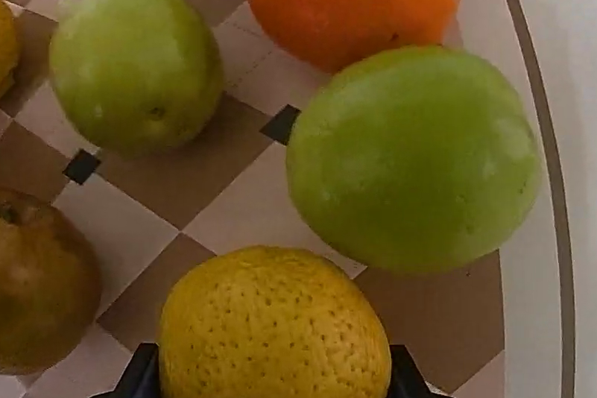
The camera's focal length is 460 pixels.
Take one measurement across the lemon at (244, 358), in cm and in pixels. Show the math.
Physical size: about 4.9 cm
Edges: (159, 358), (390, 358)
Size in pixels = 390 - 159 = 231 px
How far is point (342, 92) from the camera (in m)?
0.094
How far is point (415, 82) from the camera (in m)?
0.085
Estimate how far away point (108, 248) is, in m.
0.161
